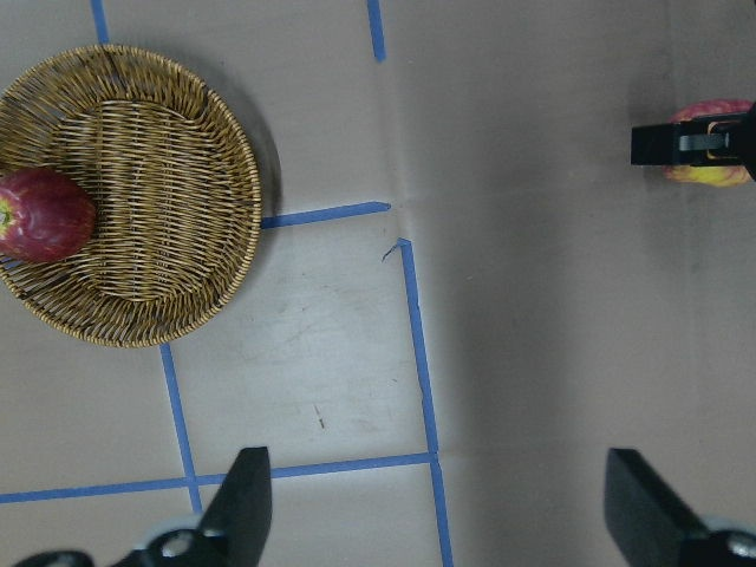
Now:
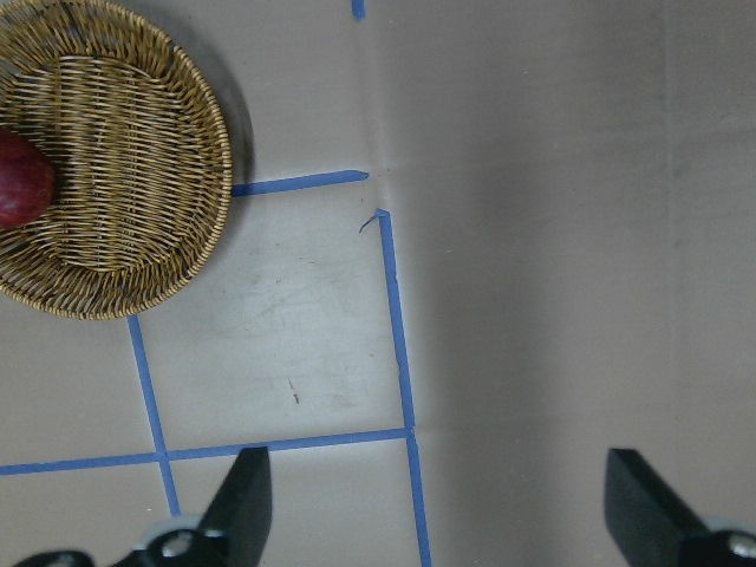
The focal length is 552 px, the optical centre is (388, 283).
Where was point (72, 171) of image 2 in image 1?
[111, 207]
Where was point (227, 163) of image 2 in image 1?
[257, 197]
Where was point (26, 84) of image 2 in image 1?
[70, 127]
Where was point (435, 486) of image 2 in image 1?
[459, 511]
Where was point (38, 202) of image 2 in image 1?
[79, 236]
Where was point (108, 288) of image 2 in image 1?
[142, 317]
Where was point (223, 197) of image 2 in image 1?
[253, 230]
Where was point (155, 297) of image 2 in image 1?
[187, 324]
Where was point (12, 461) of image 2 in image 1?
[47, 486]
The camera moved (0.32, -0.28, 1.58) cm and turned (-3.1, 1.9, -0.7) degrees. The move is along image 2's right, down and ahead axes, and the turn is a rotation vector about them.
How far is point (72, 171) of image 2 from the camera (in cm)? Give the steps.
Same point in image 1: (111, 207)
Lens distortion: small
Corrected for the turn = (111, 207) rotated by (3.1, -1.9, 0.7) degrees = (86, 171)
Parallax in x = 86 - 72 = 14 px
Pixels from centre = 86 - 388 = -302 px
Depth = (focal length × move right - pixels from centre × move ahead) / parallax = (552 × 0.32 - (-302) × 1.58) / 14 = (176.64 - (-477.16)) / 14 = 653.8 / 14 = 46.7 cm
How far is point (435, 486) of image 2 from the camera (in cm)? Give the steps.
Same point in image 1: (459, 511)
Lens distortion: small
Corrected for the turn = (459, 511) rotated by (3.1, -1.9, 0.7) degrees = (437, 477)
Parallax in y = 477 - 486 = -9 px, too small to triangulate
Depth ≈ 52.6 cm
